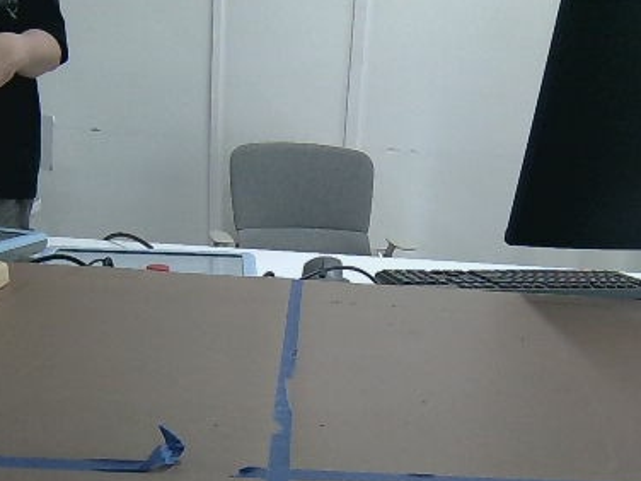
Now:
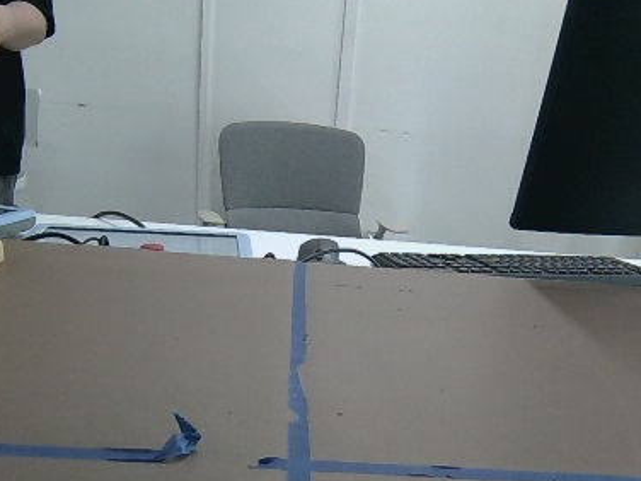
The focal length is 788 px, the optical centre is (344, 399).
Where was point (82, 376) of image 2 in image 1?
[76, 391]
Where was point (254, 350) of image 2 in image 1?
[245, 365]
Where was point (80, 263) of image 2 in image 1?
[83, 283]
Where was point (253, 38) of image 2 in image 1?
[262, 61]
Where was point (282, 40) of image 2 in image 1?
[290, 63]
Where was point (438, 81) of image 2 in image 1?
[446, 100]
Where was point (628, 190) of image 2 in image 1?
[621, 205]
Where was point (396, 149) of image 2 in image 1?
[404, 167]
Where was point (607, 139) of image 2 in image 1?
[598, 155]
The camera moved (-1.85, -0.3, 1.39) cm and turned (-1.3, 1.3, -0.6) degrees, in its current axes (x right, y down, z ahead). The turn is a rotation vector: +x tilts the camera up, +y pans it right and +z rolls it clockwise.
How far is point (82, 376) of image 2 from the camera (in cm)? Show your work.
In image 1: (76, 391)
Lens distortion: small
With the camera's turn undone = (76, 391) rotated by (1.3, -1.3, 0.6) degrees = (56, 370)
Disparity in x = 56 - 82 = -26 px
Pixels from centre = 56 - 344 = -288 px
Depth = (focal length * move right - pixels from centre * move ahead) / disparity = (788 * (-1.85) - (-288) * 1.39) / (-26) = (-1457.8 - (-400.32)) / (-26) = -1057.48 / (-26) = 40.7 cm
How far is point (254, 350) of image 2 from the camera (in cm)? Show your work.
In image 1: (245, 365)
Lens distortion: small
With the camera's turn undone = (245, 365) rotated by (1.3, -1.3, 0.6) degrees = (227, 346)
Disparity in x = 227 - 254 = -27 px
Pixels from centre = 227 - 344 = -117 px
Depth = (focal length * move right - pixels from centre * move ahead) / disparity = (788 * (-1.85) - (-117) * 1.39) / (-27) = (-1457.8 - (-162.63)) / (-27) = -1295.17 / (-27) = 48.0 cm
